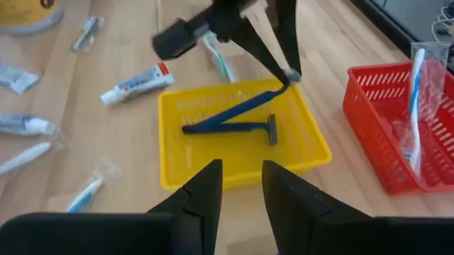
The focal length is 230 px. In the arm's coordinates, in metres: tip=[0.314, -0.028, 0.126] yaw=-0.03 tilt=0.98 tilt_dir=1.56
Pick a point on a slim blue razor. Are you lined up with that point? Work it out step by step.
Slim blue razor: pixel (237, 110)
Spot straight below the gripper: (240, 230)
Offset right in the picture ≈ 0.001 m
Offset up in the picture ≈ 0.115 m
Picture right, in the arm's axes = (cos(yaw), sin(yaw)) = (cos(-0.03), sin(-0.03)) = (1.000, -0.030)
Picture up, in the arm's axes = (-sin(yaw), cos(yaw)) = (0.030, 1.000)
Move = offset right * picture right + offset up * picture up = 0.001 * (1.000, -0.030) + 0.115 * (0.030, 1.000) = (0.004, 0.115) m
New position = tip + move = (0.314, -0.028) + (0.004, 0.115) = (0.318, 0.087) m
Distance to move = sqrt(0.004^2 + 0.115^2) = 0.115 m
Lined up (within 0.02 m)? 0.115 >= 0.02, so no
